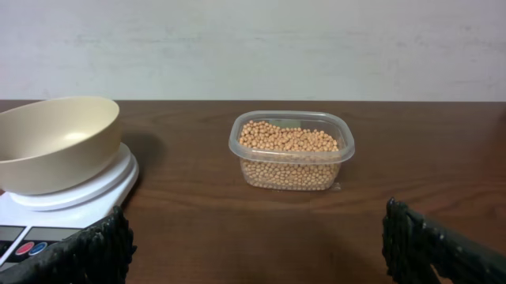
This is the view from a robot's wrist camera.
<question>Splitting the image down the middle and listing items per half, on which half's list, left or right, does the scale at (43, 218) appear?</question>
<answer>left</answer>
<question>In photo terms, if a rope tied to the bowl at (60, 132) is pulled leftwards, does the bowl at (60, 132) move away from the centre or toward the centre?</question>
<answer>away from the centre</answer>
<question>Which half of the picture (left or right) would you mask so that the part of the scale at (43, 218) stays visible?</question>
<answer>right</answer>
